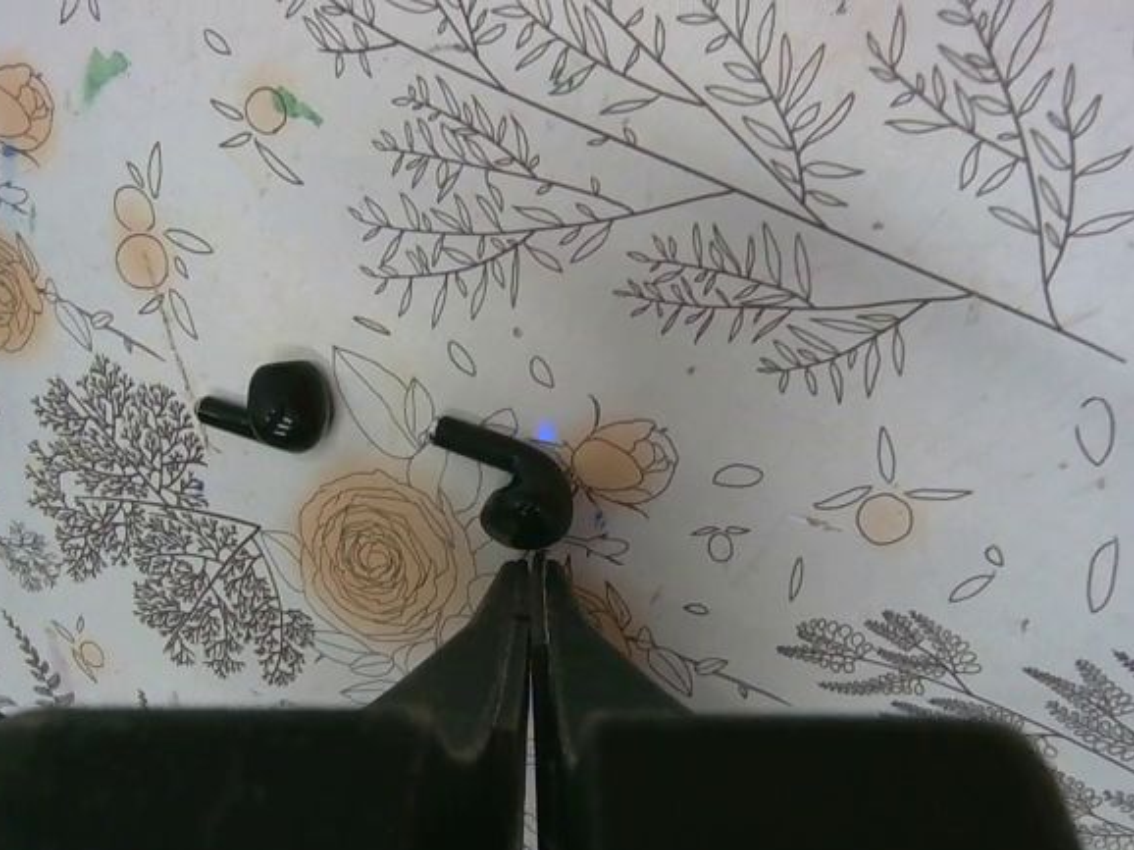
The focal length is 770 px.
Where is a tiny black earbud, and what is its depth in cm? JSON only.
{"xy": [289, 411], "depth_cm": 14.5}
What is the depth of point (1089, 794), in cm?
13.6
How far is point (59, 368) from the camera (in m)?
0.17
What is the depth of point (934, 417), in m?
0.12
